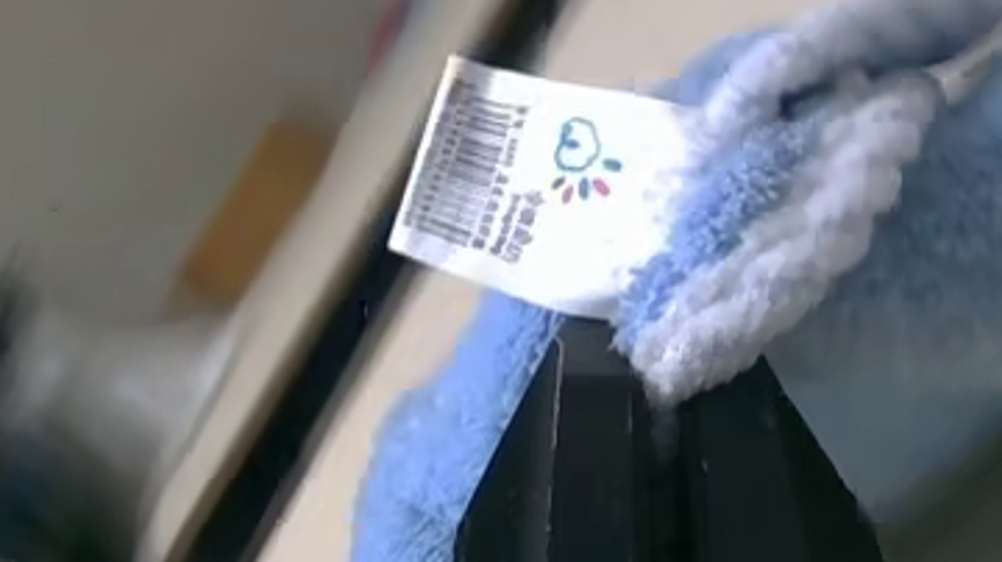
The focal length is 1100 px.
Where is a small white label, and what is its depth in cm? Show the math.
Position in the image: (541, 187)
Edge pixels: (511, 294), (573, 86)
Apparent span = √((573 − 511)² + (294 − 86)²) = 217 px
True span ≈ 2.7 cm
Distance from the camera = focal length × true span / apparent span = 1100 × 2.7 / 217 = 13.7 cm
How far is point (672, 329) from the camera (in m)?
0.103
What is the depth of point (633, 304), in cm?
11.3
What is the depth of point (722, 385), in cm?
10.1
